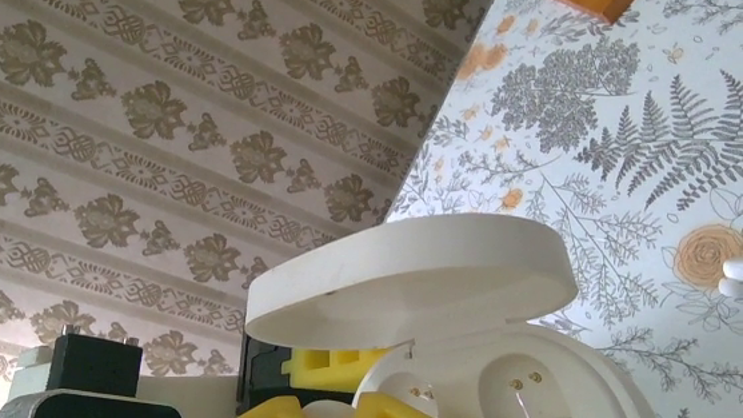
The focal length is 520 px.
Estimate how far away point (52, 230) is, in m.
0.594
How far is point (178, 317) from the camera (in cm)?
67.3
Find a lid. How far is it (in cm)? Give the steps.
Location: (383, 287)
Endpoints: (247, 314), (566, 251)
Span in the image = √((566 − 247)² + (314 − 251)²) = 325 px
Real span ≈ 5.2 cm
Depth = focal length × real span ÷ span in the image = 520 × 5.2 ÷ 325 = 8.3 cm
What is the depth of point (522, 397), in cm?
8.7
